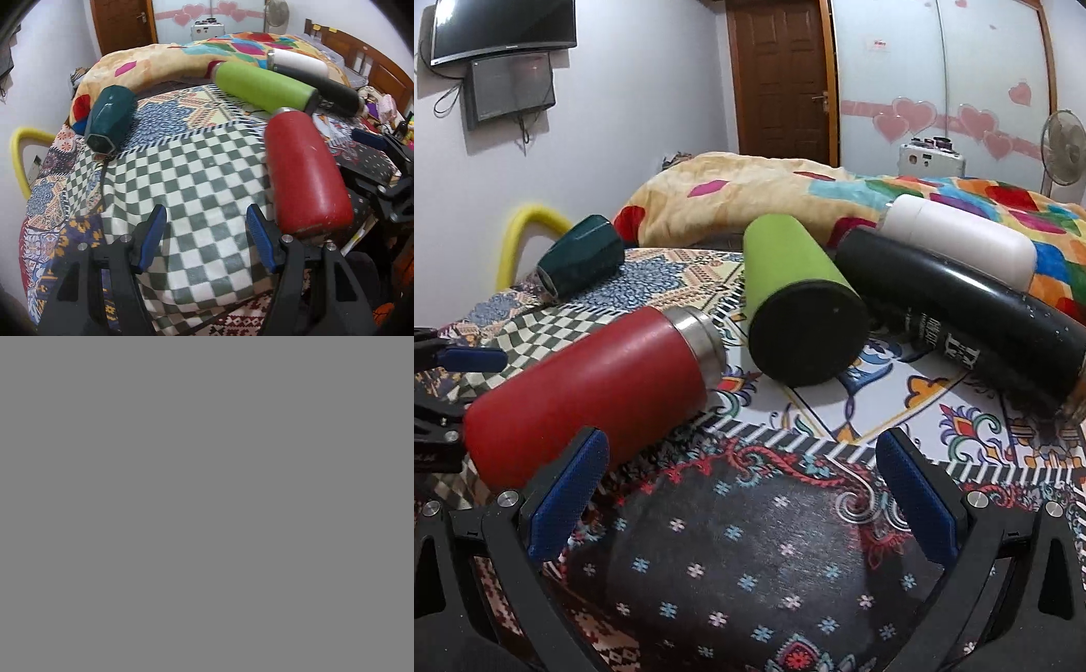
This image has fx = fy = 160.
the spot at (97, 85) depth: 17.4 inches
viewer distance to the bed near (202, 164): 6.6 inches
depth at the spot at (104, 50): 63.2 inches
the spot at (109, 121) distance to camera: 6.4 inches
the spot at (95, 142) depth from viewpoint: 6.4 inches
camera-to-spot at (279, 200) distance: 3.9 inches
